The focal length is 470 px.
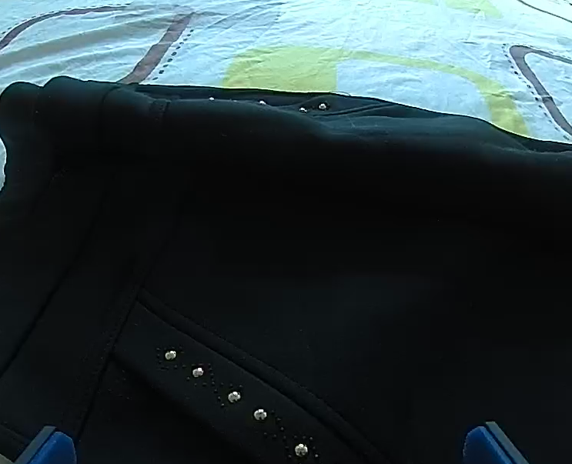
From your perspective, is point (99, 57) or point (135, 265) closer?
point (135, 265)

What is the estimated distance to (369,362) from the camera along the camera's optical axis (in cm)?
18.3

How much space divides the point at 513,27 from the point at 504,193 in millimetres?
466

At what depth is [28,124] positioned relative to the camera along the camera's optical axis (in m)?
0.239

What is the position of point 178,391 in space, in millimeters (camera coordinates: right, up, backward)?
(-40, -58, -165)

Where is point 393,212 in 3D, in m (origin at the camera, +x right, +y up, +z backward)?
(0.055, 0.010, -0.238)

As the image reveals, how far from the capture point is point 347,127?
242 millimetres

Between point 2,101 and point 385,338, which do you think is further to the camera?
point 2,101

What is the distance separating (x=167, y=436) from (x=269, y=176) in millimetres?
131

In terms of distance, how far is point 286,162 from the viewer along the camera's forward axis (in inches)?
9.06

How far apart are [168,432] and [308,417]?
5.2cm

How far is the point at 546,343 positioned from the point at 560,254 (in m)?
0.065

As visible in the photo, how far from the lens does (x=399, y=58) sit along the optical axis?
408 mm

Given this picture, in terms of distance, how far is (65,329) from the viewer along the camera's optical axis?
7.21 inches

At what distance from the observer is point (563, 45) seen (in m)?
0.558

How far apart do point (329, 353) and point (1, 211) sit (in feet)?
0.613

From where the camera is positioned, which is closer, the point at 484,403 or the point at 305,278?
the point at 484,403

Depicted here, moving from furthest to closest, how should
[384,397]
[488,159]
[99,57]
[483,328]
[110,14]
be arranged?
[110,14], [99,57], [488,159], [483,328], [384,397]

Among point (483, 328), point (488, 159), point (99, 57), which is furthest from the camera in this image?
point (99, 57)

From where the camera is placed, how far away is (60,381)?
0.545ft

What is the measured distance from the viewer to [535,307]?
0.711ft

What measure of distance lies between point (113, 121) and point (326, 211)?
11.9 cm

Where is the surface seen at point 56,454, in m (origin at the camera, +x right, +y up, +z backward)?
(-0.053, -0.050, -0.091)
